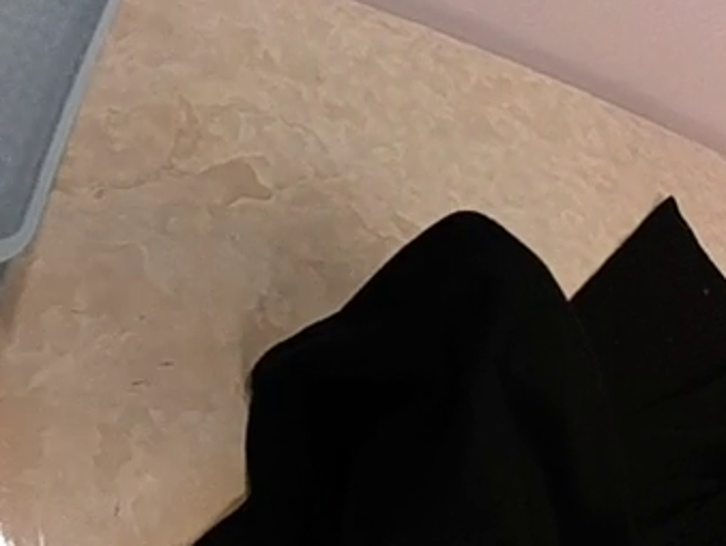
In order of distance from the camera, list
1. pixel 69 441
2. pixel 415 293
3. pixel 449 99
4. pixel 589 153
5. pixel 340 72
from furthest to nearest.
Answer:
pixel 589 153
pixel 449 99
pixel 340 72
pixel 69 441
pixel 415 293

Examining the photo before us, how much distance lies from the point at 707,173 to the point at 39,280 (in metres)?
0.644

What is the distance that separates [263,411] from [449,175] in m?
0.230

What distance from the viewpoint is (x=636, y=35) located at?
611 millimetres

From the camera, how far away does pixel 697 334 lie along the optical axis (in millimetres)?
560

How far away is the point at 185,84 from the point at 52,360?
186 millimetres

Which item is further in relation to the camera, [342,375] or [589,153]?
[589,153]

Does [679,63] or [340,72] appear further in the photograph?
[679,63]

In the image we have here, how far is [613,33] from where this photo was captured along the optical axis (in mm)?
608

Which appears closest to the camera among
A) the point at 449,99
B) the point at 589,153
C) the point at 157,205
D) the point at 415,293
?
the point at 415,293

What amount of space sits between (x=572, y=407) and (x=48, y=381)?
22.2 cm

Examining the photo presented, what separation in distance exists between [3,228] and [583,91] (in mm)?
516

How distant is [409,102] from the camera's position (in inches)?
20.35

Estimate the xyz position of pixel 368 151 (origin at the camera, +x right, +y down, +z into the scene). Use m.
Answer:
(0.003, -0.076, 0.472)

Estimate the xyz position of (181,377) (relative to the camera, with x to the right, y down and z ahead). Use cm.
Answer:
(-8.4, 4.8, 33.8)

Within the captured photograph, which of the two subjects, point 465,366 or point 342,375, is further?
point 342,375

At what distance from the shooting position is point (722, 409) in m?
0.522

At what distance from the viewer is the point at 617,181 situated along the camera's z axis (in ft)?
1.999

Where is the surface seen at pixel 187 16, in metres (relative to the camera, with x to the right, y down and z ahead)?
(-0.112, -0.160, 0.448)

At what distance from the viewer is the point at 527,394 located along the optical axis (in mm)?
276

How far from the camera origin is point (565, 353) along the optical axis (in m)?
0.285

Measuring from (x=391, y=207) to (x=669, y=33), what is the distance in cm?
34.0

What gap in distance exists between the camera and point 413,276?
0.924 feet
